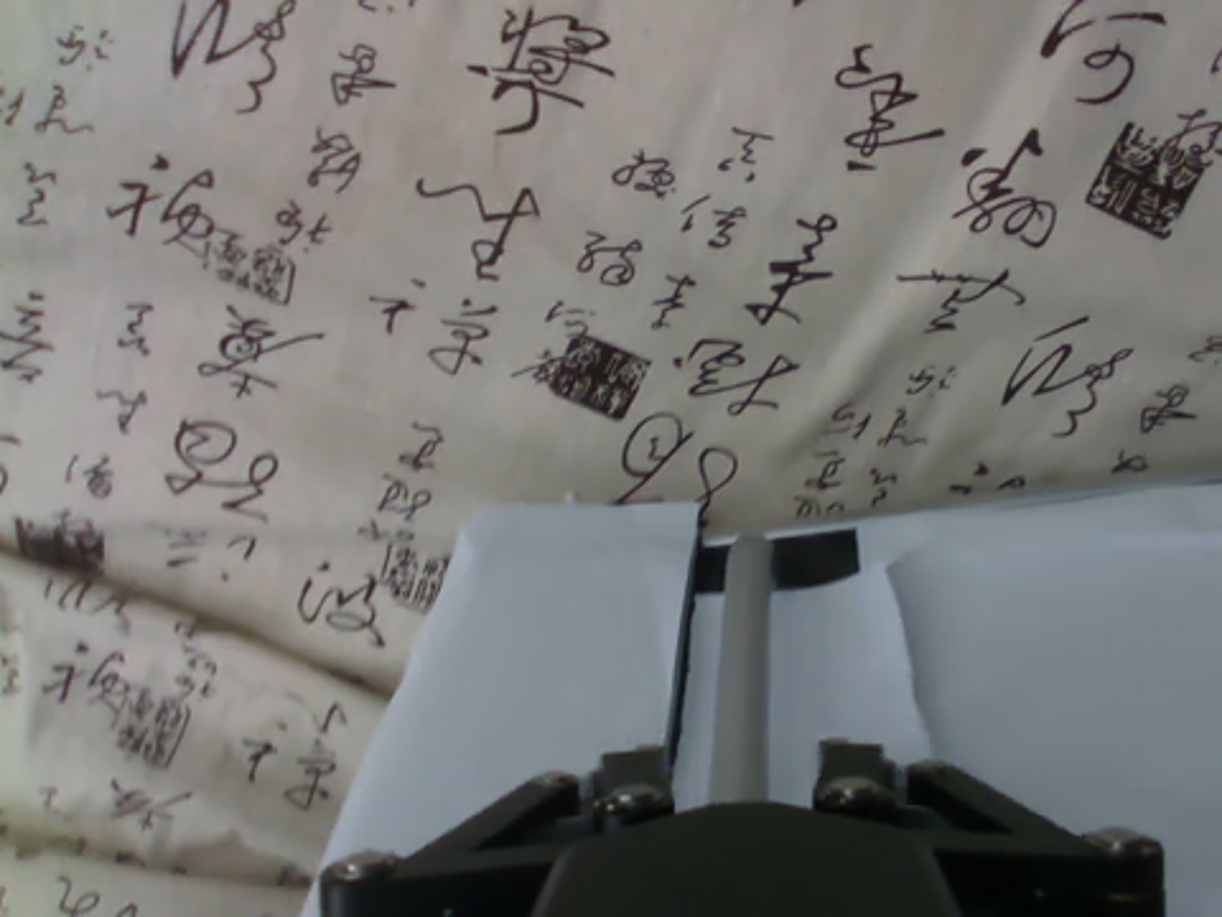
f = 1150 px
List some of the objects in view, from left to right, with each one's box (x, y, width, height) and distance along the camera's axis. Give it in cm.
- white paper sheet: [326, 504, 372, 357]; 35.8 cm
- white paper sheet: [675, 568, 257, 239]; 34.4 cm
- black strip: [692, 530, 168, 64]; 39.1 cm

